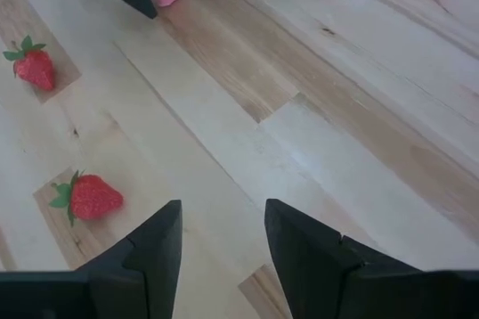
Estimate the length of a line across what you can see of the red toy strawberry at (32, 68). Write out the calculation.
Actual span: about 4.2 cm
Edges: (21, 43), (41, 88)
Span in the image = sqrt((41 - 21)^2 + (88 - 43)^2) = 49 px
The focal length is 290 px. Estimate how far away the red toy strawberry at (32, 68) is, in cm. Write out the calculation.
Distance from the camera = focal length * actual span / span in the image = 290 * 4.2 / 49 = 24.9 cm
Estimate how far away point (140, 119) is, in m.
0.244
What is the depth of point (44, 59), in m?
0.261
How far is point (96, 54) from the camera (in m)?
0.277
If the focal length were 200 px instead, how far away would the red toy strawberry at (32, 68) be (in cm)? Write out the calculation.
Distance from the camera = focal length * actual span / span in the image = 200 * 4.2 / 49 = 17.1 cm
